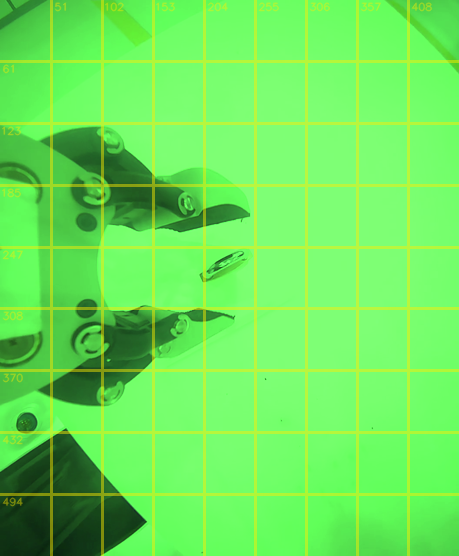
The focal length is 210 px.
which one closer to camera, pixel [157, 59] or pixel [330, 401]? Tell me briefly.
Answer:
Measured from the camera, the closer of pixel [157, 59] and pixel [330, 401] is pixel [330, 401].
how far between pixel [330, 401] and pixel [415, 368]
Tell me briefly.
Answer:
Pixel [330, 401] and pixel [415, 368] sit about 9.1 cm from each other.
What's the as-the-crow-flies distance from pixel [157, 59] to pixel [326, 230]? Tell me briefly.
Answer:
In the real scene, pixel [157, 59] and pixel [326, 230] are separated by 26.3 cm, point to point.
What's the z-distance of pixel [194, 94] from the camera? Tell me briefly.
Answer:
Measured from the camera, pixel [194, 94] is 21.2 cm away.
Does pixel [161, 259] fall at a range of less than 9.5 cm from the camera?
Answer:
no
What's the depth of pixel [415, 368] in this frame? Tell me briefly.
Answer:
The camera sees pixel [415, 368] at a depth of 19.1 cm.
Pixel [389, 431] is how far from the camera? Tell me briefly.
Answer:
Pixel [389, 431] has a depth from the camera of 18.4 cm.
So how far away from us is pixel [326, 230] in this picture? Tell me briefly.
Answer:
Relative to the camera, pixel [326, 230] sits at a depth of 20.3 cm.
